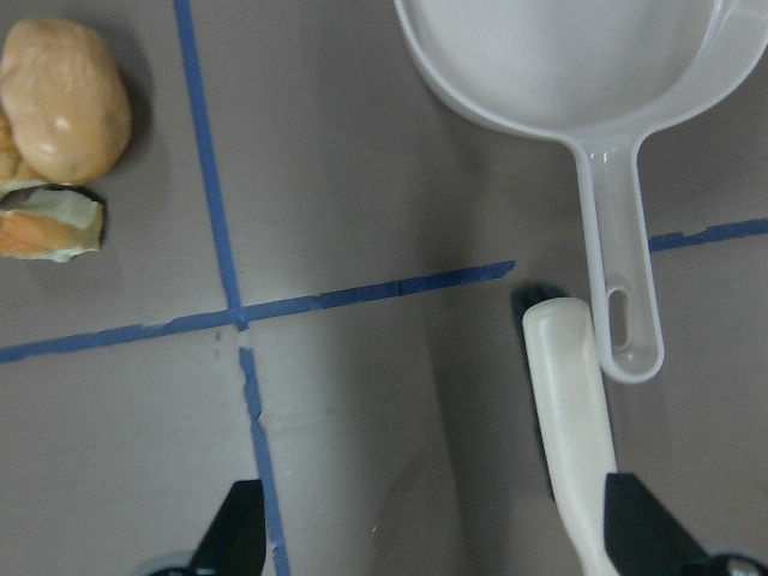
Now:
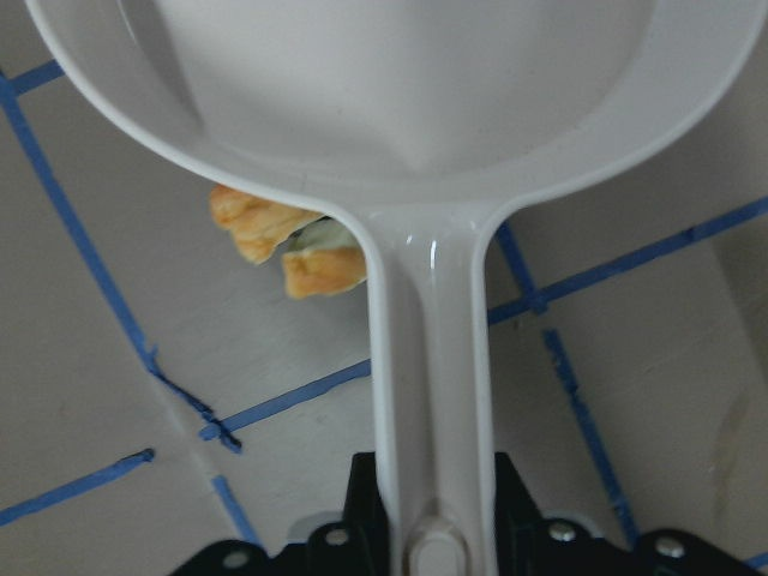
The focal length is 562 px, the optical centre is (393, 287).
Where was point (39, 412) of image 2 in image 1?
out of view
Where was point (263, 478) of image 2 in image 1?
out of view
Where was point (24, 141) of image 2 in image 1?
out of view
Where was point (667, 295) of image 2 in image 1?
[366, 341]
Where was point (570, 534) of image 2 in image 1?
on the gripper
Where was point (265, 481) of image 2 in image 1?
out of view
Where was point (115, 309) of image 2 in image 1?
out of view
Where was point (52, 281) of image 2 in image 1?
out of view
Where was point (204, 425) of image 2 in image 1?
out of view
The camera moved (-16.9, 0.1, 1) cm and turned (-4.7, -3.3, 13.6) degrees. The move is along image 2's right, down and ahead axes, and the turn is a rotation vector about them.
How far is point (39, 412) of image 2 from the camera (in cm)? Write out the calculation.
Match in image 1: out of view, so can't triangulate
Depth by eye ≈ 37.1 cm
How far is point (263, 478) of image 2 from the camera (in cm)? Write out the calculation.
Match in image 1: out of view, so can't triangulate
Depth by eye ≈ 38.7 cm
